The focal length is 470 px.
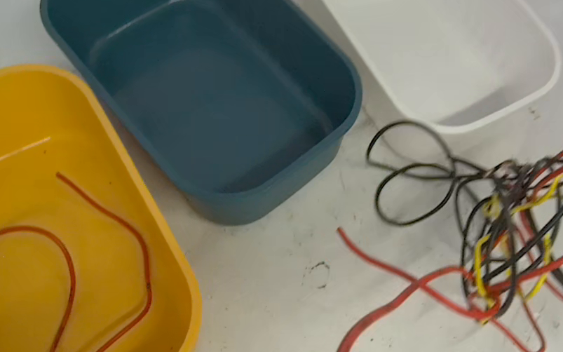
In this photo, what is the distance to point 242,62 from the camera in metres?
0.464

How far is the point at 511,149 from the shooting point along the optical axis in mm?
427

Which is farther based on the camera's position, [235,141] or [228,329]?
[235,141]

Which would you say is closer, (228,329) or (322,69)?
(228,329)

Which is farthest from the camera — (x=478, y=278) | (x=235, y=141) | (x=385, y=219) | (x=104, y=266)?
(x=235, y=141)

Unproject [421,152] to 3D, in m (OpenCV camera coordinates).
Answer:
(0.121, -0.017, 0.401)

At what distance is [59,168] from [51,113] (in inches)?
1.56

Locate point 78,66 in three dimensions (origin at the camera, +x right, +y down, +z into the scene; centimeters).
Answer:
(-14.1, -6.9, 37.4)

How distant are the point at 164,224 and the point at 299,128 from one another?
0.161 m

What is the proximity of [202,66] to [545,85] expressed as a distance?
29.5 cm

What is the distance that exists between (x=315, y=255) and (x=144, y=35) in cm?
25.2

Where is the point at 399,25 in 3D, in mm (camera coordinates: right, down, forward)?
(122, -138, 494)

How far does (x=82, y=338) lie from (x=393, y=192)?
263 millimetres

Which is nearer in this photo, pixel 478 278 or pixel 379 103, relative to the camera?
pixel 478 278

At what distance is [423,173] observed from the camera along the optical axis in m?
0.412

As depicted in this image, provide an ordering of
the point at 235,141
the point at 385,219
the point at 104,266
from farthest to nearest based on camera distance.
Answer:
1. the point at 235,141
2. the point at 385,219
3. the point at 104,266

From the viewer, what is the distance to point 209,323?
1.141ft

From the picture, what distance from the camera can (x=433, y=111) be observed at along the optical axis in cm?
44.4

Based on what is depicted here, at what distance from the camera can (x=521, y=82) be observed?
0.432 metres

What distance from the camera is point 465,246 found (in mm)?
376

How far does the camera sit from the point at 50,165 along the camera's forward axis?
0.407 metres

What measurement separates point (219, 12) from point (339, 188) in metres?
0.203

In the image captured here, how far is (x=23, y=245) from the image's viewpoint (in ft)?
1.227
